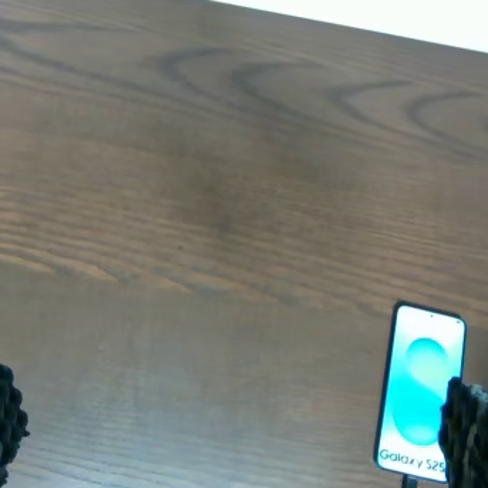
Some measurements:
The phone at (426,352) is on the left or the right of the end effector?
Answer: Going by the photo, right.
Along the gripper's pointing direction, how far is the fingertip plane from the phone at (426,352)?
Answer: Approximately 0.294 m.
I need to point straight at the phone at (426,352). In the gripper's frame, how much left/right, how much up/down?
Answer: Move the gripper 0.189 m right and 0.223 m down.
